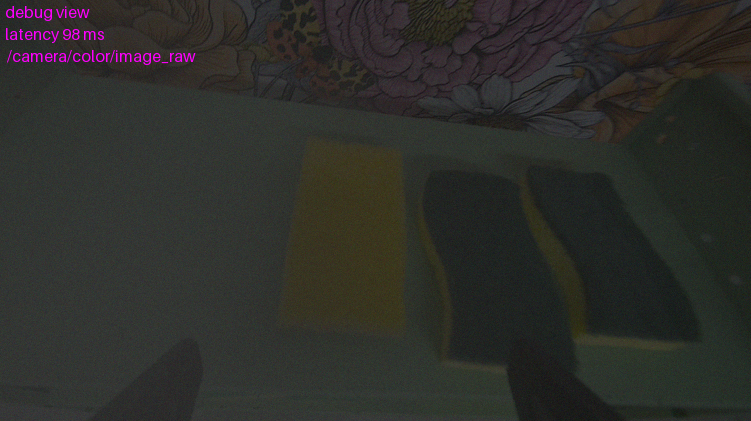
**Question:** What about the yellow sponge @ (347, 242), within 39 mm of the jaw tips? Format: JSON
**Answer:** {"result": false}

